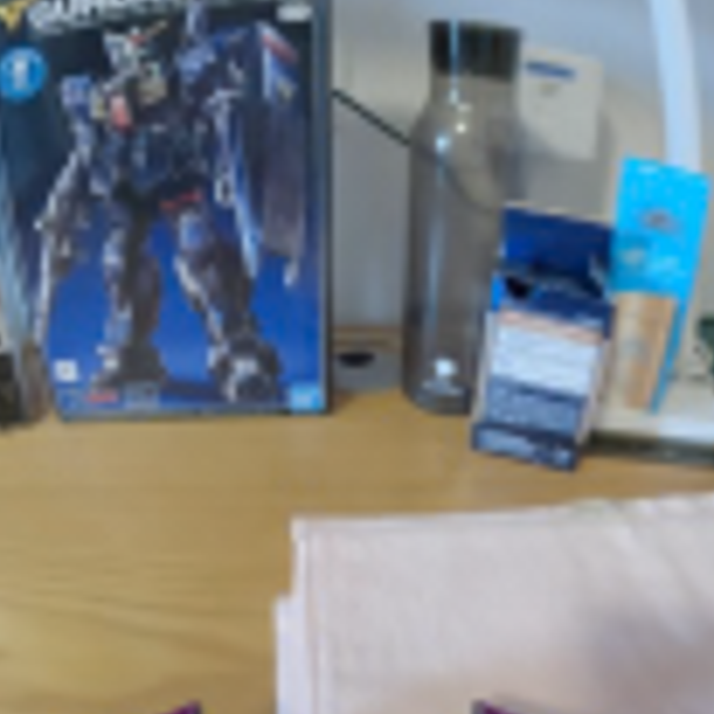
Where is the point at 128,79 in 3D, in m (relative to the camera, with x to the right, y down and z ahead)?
(-0.116, -0.153, 0.282)

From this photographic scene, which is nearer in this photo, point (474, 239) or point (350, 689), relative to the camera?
point (350, 689)

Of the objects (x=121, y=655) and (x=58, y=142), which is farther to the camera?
(x=58, y=142)

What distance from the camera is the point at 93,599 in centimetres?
26.1

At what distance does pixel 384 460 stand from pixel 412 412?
0.058m

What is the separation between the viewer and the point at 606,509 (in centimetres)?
32.0

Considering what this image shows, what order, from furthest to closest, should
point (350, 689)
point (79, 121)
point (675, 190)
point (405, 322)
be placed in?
point (405, 322) > point (675, 190) > point (79, 121) > point (350, 689)

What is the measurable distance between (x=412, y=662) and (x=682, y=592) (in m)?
0.143

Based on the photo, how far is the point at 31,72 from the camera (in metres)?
0.271

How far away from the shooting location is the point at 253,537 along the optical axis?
0.304 meters

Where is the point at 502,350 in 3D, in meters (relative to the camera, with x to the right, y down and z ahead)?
(0.081, -0.006, 0.334)

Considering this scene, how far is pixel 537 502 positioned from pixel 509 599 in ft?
0.285

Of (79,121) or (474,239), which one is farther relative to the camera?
(474,239)

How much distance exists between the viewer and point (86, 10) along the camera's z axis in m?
0.257

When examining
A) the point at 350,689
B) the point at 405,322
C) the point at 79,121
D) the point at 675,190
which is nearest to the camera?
the point at 350,689

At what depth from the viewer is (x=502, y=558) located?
11.04 inches

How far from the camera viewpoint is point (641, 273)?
343 millimetres

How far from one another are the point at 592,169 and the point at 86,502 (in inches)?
18.85

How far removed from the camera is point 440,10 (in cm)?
43.2

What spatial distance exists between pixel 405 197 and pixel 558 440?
9.91 inches

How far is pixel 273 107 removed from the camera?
29.9cm

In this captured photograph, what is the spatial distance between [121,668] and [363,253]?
1.279ft

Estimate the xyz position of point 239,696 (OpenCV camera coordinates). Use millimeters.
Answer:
(-48, 138, 219)
